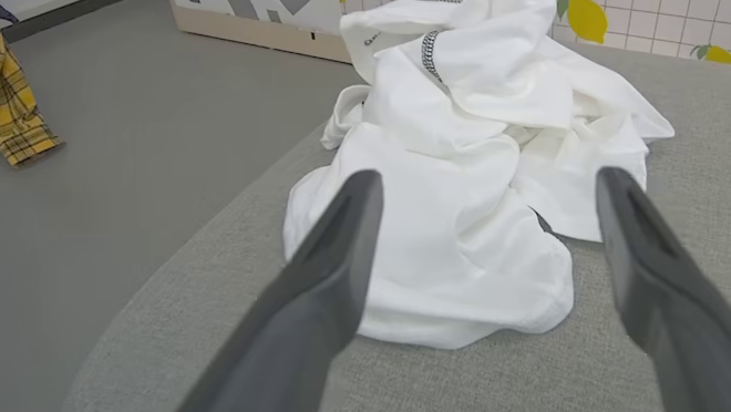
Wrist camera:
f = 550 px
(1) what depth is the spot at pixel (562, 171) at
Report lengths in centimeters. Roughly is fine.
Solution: 31
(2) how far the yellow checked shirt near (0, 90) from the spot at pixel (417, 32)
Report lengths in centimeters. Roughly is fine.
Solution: 107
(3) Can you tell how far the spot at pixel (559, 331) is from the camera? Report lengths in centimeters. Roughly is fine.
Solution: 27
